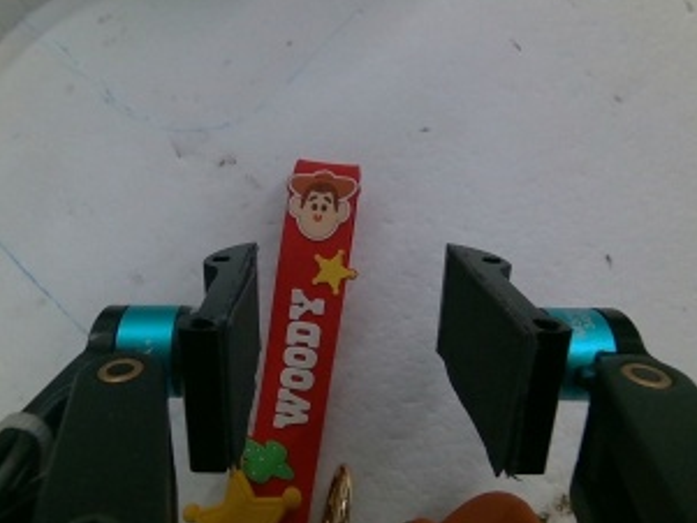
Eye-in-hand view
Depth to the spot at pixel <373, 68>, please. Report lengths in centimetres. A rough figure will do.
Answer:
Roughly 15 centimetres.
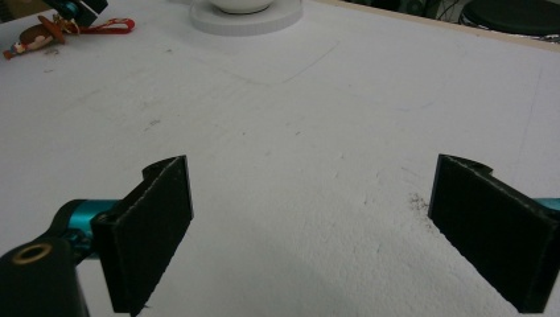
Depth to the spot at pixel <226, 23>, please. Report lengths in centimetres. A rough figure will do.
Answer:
Roughly 37 centimetres.
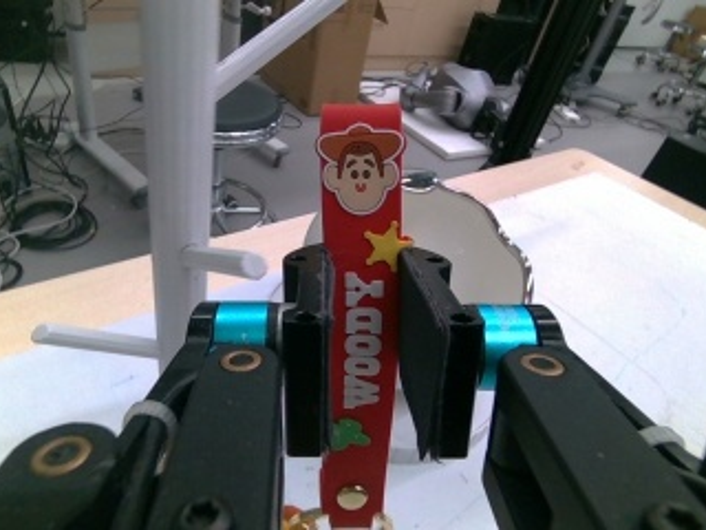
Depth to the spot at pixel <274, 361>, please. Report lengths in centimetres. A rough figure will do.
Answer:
Roughly 7 centimetres.
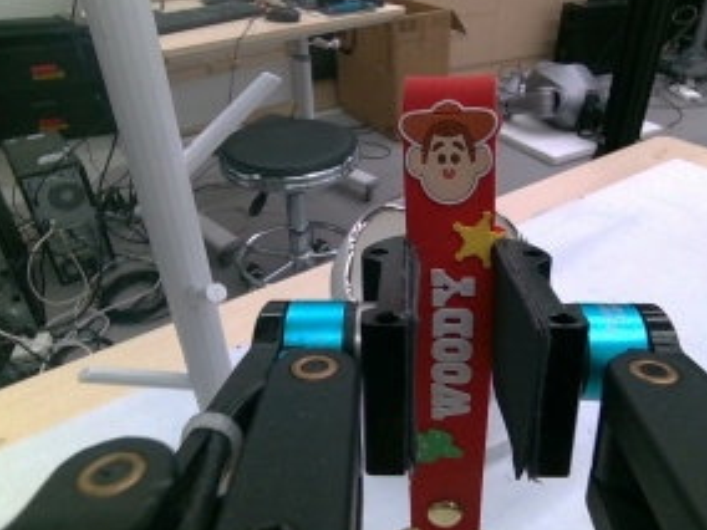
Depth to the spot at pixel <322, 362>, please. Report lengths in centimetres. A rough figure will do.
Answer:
Roughly 7 centimetres.
